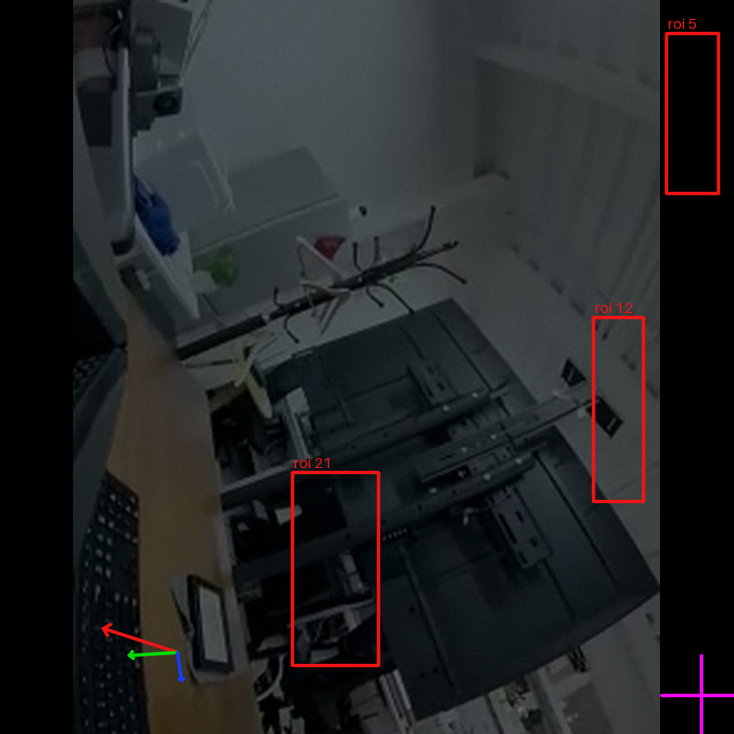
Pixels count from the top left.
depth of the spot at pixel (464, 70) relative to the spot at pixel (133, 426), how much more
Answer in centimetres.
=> 143
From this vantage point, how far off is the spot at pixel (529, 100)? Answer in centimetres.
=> 200
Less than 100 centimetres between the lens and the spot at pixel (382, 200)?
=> No.
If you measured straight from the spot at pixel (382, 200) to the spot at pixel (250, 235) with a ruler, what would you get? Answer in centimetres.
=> 117
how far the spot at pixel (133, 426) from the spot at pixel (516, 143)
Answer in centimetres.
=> 279
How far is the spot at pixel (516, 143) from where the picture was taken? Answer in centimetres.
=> 232
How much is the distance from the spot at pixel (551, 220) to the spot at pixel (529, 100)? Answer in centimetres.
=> 78
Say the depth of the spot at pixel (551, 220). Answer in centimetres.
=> 240
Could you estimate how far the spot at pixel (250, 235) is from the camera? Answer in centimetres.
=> 160
